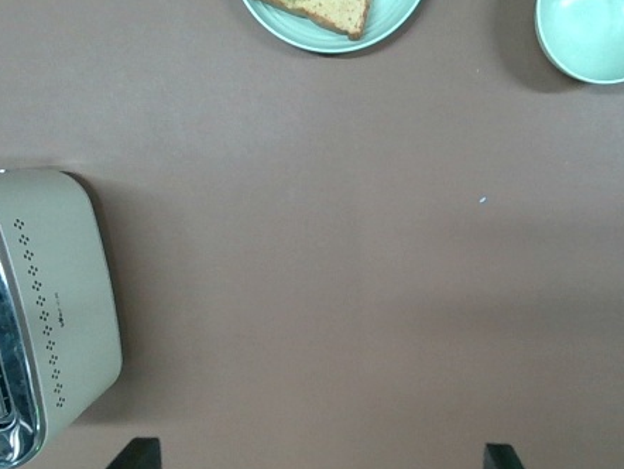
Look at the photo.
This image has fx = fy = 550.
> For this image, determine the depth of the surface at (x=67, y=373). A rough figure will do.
504 mm.
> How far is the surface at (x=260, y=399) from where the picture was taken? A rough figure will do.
625 mm.
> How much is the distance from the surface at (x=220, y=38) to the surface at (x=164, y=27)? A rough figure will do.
58 mm.
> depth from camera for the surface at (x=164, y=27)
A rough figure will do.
579 mm.
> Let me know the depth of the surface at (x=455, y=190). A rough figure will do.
573 mm.
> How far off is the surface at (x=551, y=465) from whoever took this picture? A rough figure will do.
603 mm.
